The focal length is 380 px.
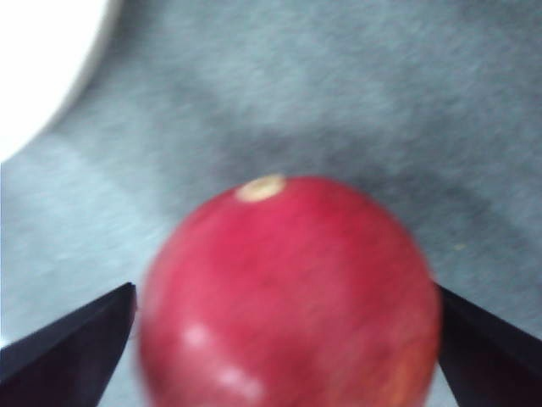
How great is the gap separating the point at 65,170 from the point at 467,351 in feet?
0.49

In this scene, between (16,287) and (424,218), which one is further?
(16,287)

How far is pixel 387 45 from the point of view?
0.12 meters

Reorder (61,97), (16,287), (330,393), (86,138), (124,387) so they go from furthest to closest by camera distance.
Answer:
(16,287), (86,138), (61,97), (124,387), (330,393)

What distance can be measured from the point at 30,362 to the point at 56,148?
0.10m

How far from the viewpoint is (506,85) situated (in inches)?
4.40

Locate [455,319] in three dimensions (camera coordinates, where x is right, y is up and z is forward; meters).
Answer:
(0.042, -0.028, 0.092)

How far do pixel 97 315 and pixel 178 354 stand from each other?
0.093ft

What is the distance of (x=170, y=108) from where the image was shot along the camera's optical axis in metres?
0.14

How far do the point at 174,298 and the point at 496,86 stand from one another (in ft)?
0.35

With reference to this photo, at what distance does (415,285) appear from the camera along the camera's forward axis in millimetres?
80

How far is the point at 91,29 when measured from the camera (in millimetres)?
114

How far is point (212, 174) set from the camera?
0.14m

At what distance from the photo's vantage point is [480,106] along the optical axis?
0.11 meters

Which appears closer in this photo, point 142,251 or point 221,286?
point 221,286

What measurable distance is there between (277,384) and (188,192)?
0.290 ft

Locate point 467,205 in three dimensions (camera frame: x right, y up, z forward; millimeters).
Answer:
(60, -1, 122)

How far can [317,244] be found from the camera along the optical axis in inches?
3.04

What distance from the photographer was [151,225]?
5.84 inches

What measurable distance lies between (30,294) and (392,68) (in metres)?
0.17

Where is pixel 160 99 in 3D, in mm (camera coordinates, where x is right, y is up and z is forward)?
(-42, 36, 135)

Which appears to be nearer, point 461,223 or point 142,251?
point 461,223

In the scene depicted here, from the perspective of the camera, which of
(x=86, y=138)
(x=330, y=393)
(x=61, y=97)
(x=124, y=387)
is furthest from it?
(x=86, y=138)
